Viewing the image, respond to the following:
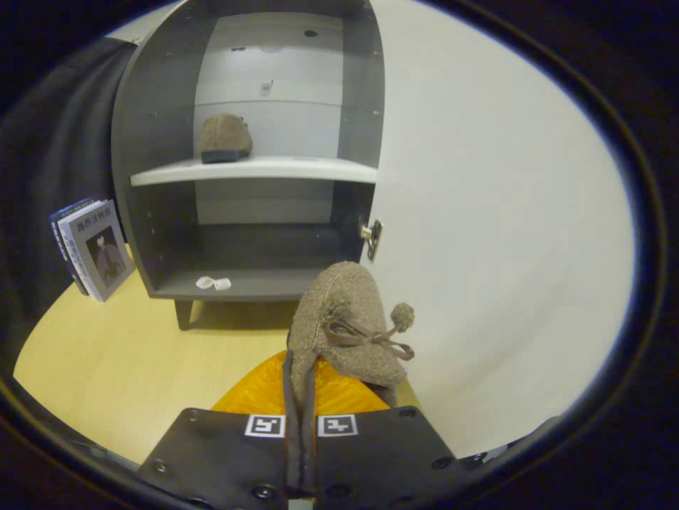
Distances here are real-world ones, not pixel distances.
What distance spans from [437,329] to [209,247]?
42.9 centimetres

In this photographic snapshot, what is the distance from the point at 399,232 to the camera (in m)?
0.264

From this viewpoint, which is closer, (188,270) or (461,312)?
(461,312)

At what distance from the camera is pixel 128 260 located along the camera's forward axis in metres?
0.438

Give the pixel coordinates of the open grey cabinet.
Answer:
(155, 142)

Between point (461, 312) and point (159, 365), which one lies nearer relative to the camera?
point (461, 312)

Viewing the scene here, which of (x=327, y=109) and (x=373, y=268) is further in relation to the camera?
(x=327, y=109)

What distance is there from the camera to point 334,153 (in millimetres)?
501

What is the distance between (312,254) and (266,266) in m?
0.101

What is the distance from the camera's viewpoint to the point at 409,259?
24.9 cm

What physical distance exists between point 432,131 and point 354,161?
0.733 ft

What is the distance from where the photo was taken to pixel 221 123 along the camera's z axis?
21.9 centimetres

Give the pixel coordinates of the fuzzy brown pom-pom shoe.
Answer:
(349, 333)

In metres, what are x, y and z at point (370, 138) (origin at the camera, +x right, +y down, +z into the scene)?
(0.055, -0.208, 0.321)

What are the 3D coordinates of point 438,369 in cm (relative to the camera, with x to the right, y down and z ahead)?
(10.6, 12.9, 19.3)

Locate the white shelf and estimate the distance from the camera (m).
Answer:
[282, 170], 0.246 m

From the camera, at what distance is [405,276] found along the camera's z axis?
0.256m

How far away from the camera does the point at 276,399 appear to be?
8.1cm

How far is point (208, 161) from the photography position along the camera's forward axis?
0.238 meters

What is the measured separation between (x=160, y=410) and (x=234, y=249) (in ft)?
1.221
